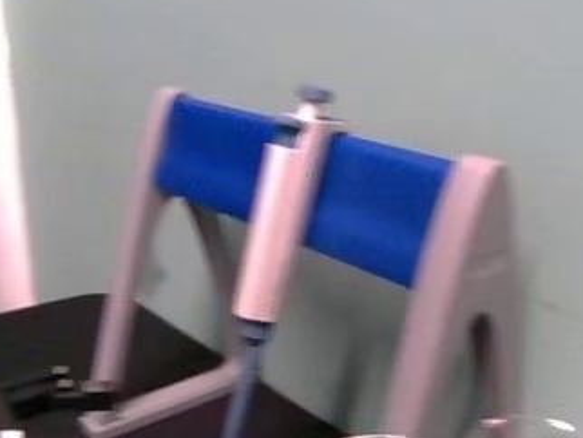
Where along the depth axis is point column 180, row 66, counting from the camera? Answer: 27.4 in
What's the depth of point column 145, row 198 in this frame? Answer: 21.4 in
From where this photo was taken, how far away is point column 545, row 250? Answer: 16.6 in
